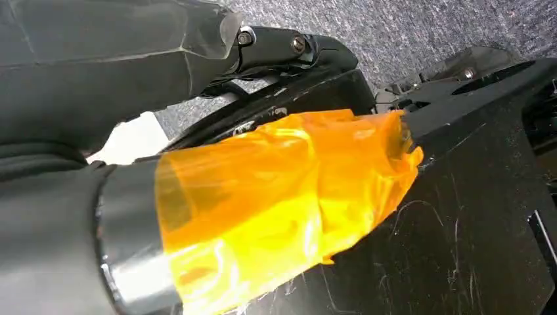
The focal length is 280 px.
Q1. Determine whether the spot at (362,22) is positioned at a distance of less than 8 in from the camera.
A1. Yes.

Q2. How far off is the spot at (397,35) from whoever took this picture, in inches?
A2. Roughly 5.9 in.

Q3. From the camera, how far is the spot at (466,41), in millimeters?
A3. Roughly 134 mm.

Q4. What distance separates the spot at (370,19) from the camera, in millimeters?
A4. Roughly 153 mm.

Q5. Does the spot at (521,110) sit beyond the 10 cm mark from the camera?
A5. No.

